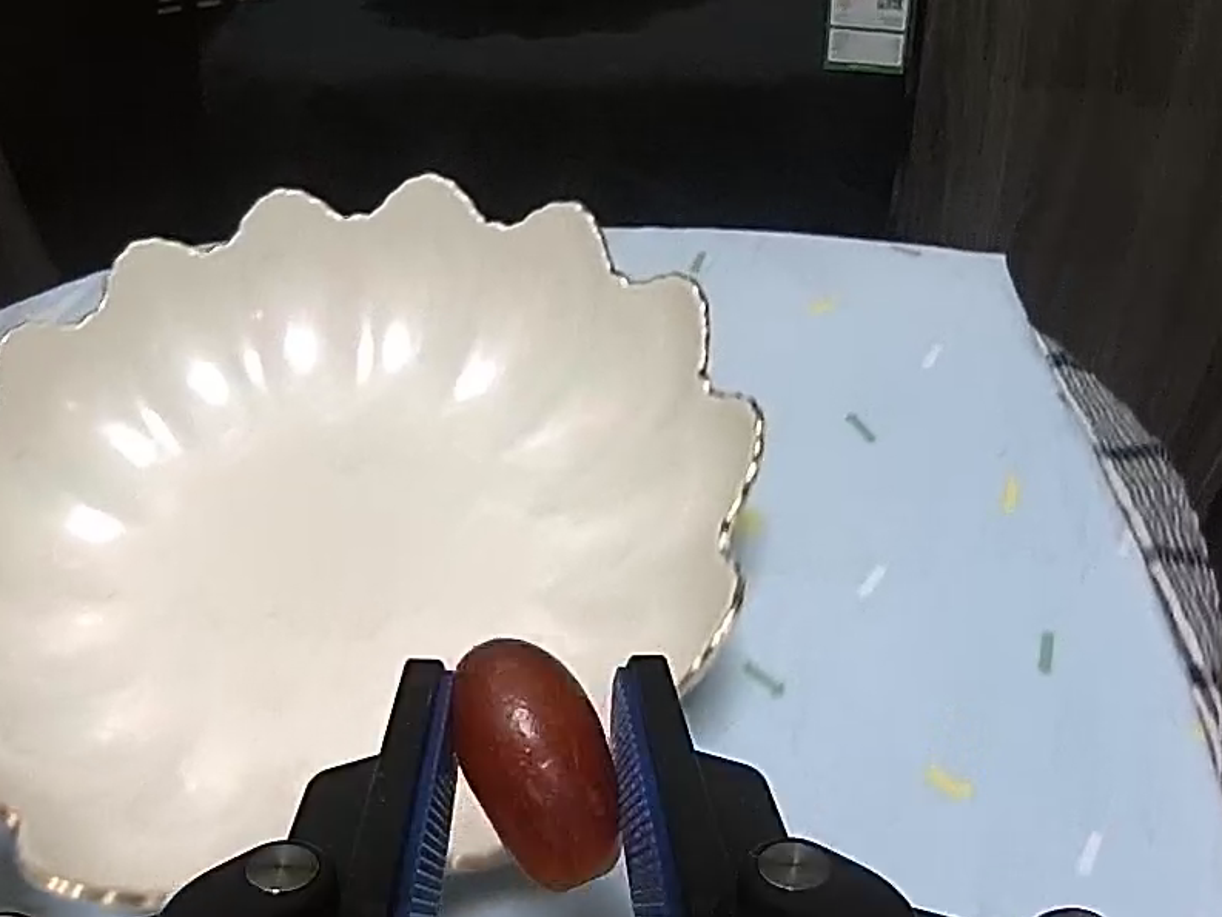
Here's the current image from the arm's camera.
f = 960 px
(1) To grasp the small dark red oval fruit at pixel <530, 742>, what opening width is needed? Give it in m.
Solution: 0.018
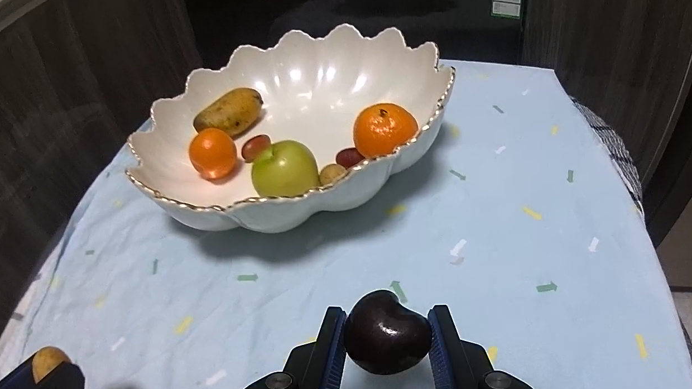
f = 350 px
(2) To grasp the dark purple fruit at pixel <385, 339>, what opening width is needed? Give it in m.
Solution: 0.029
